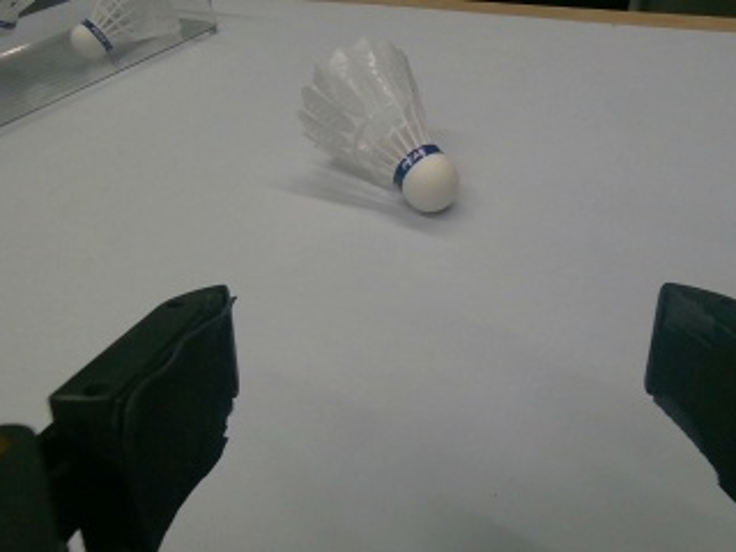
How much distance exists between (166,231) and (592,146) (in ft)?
0.702

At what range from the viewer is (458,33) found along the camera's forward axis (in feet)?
1.277

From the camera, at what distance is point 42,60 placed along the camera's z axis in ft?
1.459

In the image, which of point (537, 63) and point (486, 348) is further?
point (537, 63)

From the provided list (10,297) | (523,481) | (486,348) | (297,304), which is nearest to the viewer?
(523,481)

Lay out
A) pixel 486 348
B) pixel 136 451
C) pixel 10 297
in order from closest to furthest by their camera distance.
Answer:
pixel 136 451 → pixel 486 348 → pixel 10 297

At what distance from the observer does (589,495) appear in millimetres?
128

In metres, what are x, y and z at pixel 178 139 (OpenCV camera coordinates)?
(-0.114, -0.083, 0.308)

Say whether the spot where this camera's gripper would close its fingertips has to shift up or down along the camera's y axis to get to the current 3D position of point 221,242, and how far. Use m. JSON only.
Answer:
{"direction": "up", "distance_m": 0.021}

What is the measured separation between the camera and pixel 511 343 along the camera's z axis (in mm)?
167

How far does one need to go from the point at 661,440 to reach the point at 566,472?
0.030 m

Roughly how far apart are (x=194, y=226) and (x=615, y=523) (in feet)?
0.671

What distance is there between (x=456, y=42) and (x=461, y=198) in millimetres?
203

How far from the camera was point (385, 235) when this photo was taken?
0.711 feet

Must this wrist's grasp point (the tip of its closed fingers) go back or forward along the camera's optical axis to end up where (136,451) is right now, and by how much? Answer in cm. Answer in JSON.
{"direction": "back", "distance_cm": 4.9}

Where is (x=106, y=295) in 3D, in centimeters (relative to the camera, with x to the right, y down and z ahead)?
(-10.6, 0.8, 21.1)

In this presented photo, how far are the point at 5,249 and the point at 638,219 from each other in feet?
0.943

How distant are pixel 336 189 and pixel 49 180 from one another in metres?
0.167

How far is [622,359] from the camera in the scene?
0.156m

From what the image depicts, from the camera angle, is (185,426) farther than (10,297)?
No

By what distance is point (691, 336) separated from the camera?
0.262 feet

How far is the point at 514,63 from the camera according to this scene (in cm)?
33.4

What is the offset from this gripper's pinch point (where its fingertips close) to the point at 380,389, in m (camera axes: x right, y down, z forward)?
(-0.012, 0.030, 0.049)

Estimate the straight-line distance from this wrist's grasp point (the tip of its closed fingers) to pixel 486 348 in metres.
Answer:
0.063

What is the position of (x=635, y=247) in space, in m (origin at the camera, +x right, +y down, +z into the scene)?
(0.107, -0.011, 0.193)

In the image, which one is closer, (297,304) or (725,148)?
(297,304)

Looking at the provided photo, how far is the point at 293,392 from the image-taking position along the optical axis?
0.539ft
